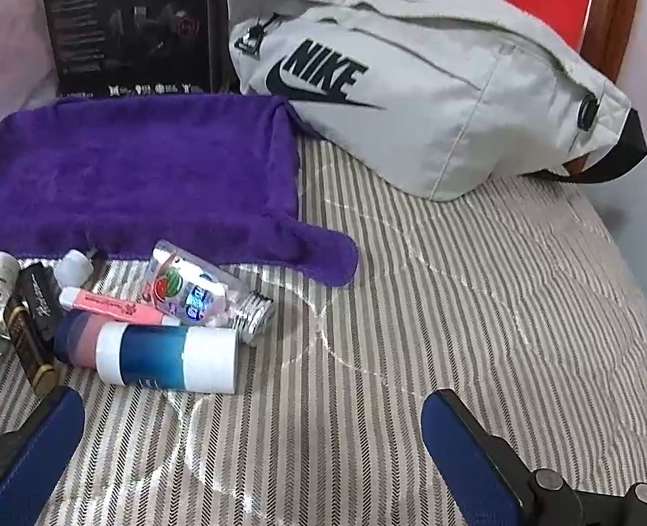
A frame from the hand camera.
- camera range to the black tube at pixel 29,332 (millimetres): 197
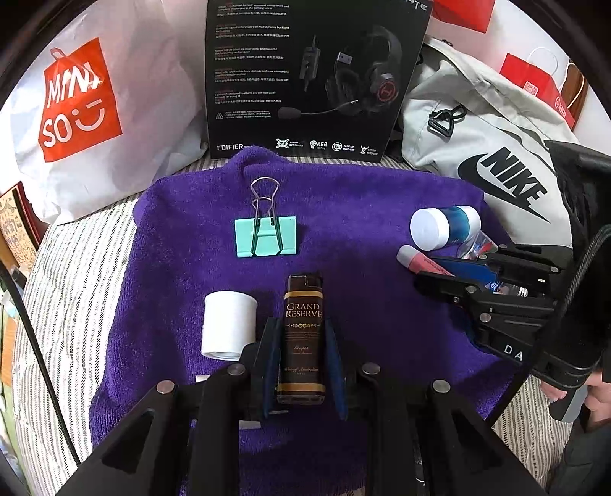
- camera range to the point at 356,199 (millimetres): 199
